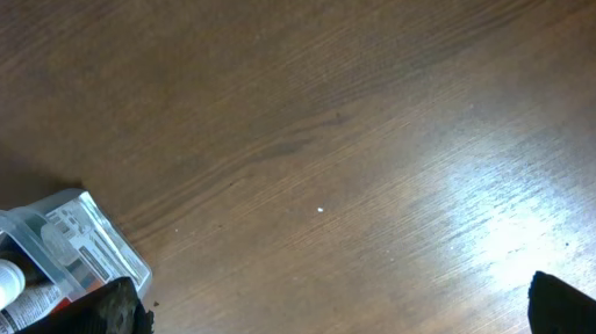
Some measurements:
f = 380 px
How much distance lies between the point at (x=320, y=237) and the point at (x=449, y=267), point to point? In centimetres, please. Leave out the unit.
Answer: 13.2
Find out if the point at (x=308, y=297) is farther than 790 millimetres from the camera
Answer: no
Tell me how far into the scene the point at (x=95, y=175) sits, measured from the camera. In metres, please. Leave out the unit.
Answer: 0.336
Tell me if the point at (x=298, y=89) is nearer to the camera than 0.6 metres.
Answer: yes
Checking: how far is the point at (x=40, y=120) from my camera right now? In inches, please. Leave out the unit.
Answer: 12.8
